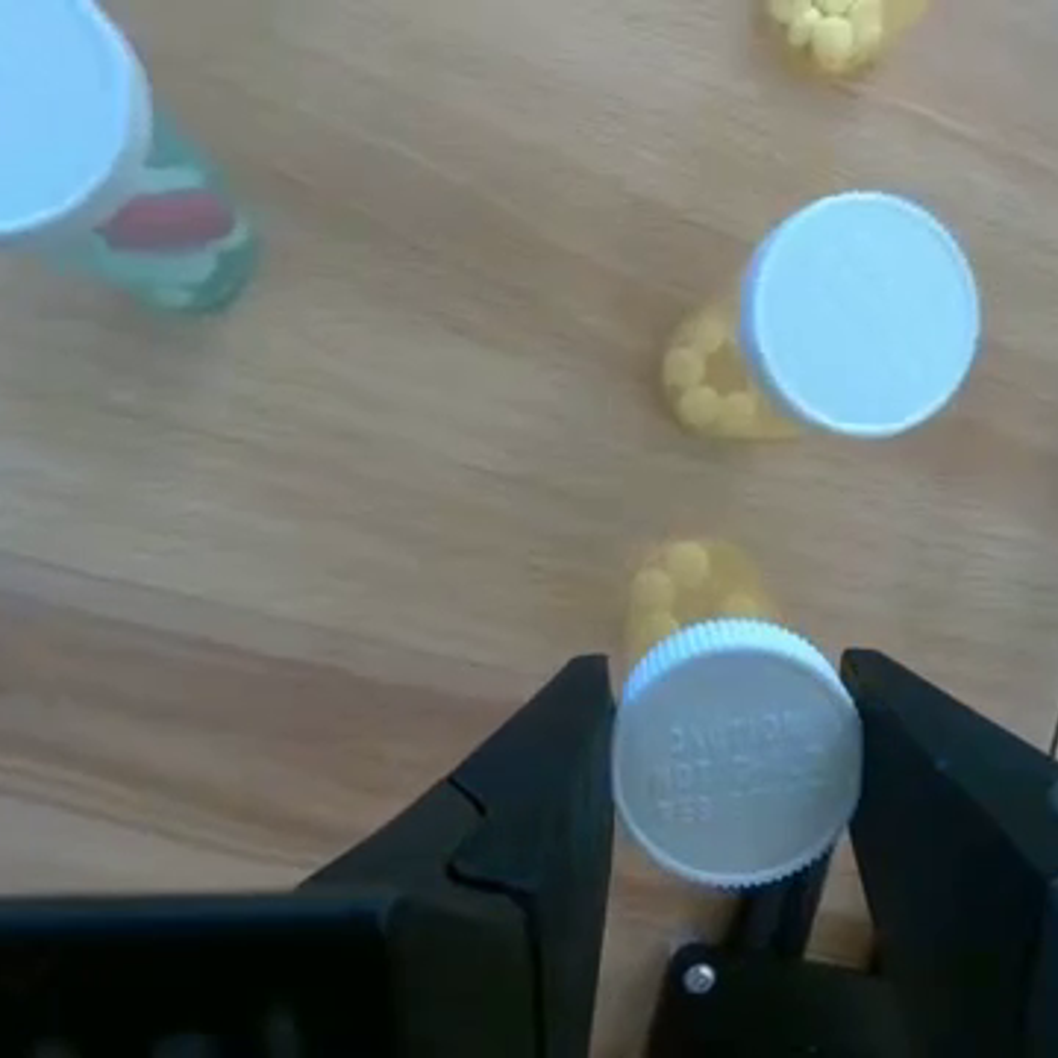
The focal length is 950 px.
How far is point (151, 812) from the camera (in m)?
0.291
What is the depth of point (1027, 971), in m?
0.062
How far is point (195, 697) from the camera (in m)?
0.291
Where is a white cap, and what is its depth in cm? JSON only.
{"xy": [862, 318], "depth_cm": 10.3}
